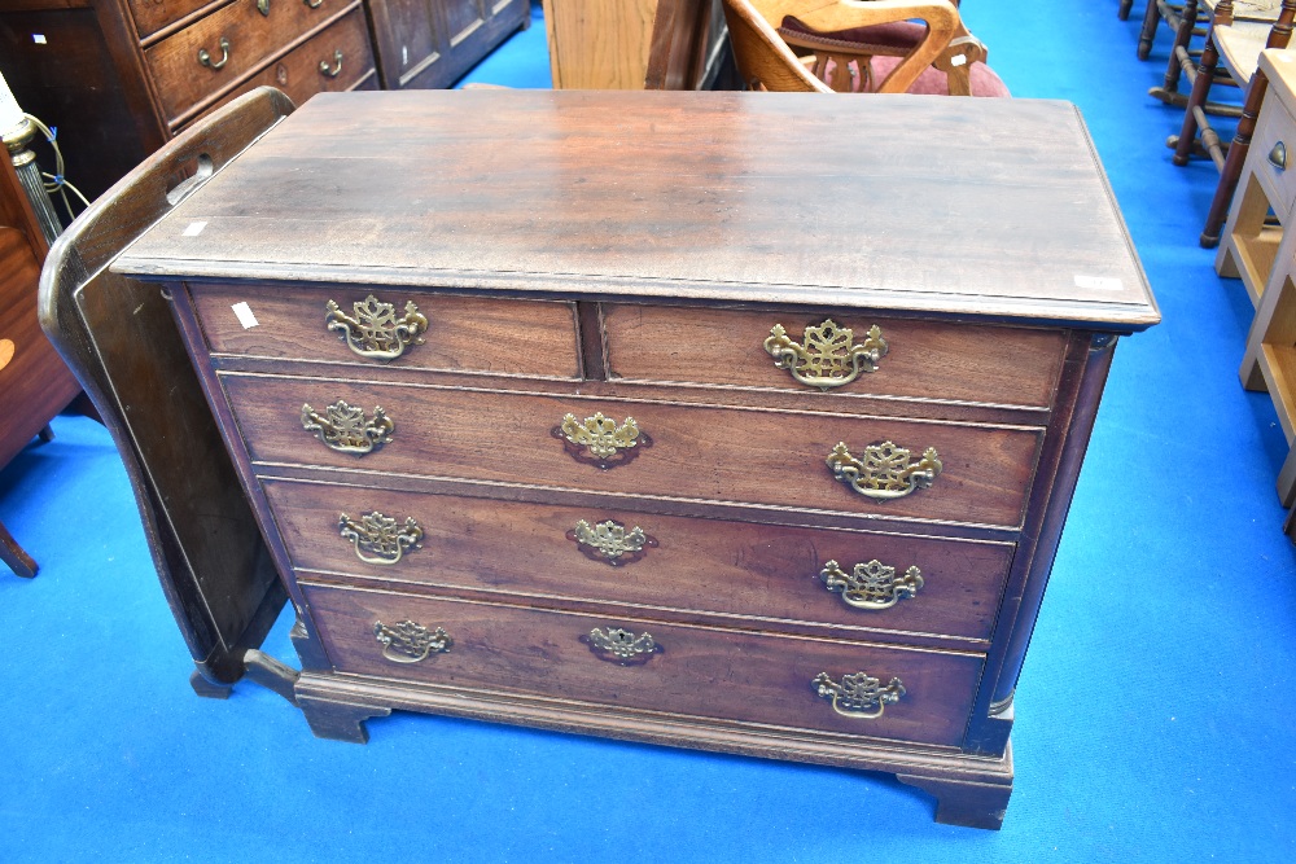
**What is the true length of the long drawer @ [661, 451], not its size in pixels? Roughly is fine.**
approximately 0.9 m

